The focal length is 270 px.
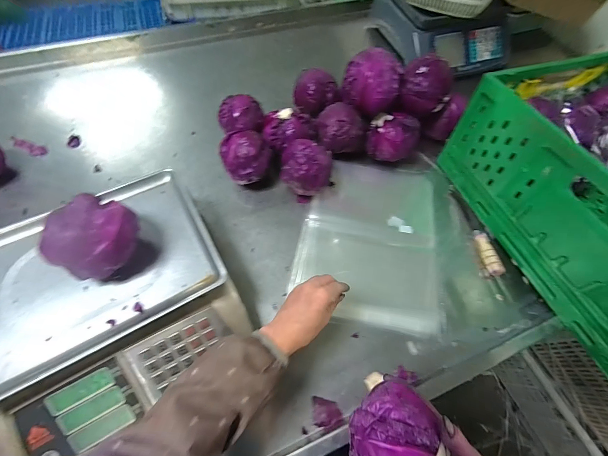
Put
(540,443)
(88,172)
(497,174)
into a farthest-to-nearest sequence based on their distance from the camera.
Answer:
(540,443), (88,172), (497,174)

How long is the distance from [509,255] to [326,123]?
1.512 feet

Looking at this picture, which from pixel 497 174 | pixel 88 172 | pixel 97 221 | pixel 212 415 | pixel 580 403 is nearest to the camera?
pixel 212 415

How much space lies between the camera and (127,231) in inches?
14.52

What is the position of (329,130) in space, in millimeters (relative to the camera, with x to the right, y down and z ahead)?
(56, -208, 589)

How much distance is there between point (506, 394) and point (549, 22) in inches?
53.48

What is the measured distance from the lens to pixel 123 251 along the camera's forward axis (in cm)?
37.2

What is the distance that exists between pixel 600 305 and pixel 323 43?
106.9cm

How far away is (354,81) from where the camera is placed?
551 millimetres

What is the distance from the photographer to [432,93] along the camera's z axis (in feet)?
1.85

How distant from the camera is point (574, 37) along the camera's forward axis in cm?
87.4

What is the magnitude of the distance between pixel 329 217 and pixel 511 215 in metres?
0.34

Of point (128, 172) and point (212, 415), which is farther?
point (128, 172)

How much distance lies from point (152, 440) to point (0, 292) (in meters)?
0.34

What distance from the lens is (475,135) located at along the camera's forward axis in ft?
1.81

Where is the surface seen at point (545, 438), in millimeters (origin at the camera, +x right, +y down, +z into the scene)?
(896, 781, 1020)

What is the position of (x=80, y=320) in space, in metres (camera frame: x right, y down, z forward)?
(-0.300, 0.124, 0.369)

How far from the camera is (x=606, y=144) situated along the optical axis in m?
0.56

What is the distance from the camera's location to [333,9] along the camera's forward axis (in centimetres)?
95.8

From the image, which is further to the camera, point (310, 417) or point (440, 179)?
point (440, 179)

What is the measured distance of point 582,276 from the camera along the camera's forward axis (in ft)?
1.40

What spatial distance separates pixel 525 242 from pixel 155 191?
66.6 centimetres

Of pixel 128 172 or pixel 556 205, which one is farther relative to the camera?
pixel 128 172
